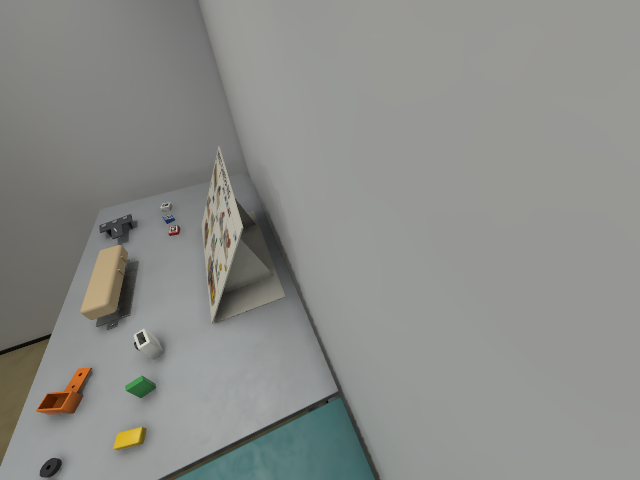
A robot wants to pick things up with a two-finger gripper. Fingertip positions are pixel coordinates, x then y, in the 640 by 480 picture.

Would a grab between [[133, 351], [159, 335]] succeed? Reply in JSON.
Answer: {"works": true}

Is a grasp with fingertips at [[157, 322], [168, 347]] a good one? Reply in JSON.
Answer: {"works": false, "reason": "misses"}

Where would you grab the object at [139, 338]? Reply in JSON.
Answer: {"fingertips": [[134, 353], [159, 337]]}

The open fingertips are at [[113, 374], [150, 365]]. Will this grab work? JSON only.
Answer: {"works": false, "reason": "misses"}

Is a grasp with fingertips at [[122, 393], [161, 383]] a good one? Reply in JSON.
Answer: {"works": true}

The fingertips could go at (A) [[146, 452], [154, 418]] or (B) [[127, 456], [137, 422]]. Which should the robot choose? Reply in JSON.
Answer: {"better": "B", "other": "slips"}

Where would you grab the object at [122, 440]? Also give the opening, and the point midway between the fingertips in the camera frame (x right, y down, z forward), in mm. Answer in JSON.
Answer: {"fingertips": [[127, 455], [136, 424]], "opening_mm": 48, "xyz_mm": [-352, 373, 477]}

